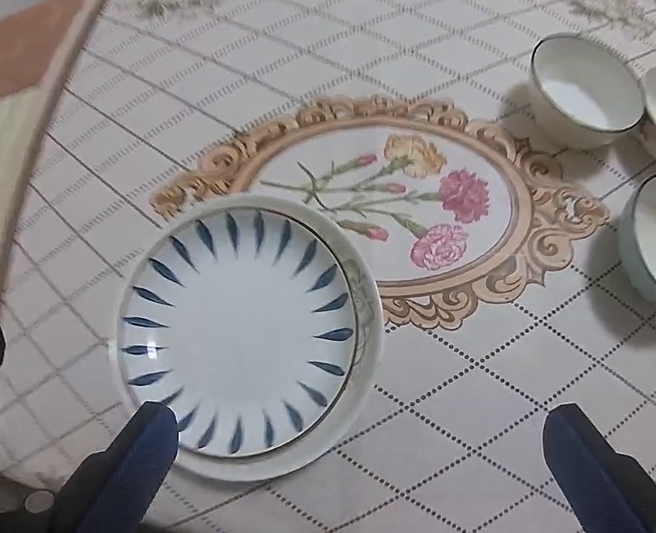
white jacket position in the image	Not in frame.
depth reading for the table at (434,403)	12 inches.
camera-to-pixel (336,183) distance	15 inches.
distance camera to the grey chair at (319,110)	Not in view.
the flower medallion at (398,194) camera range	14 inches.
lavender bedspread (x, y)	Not found.
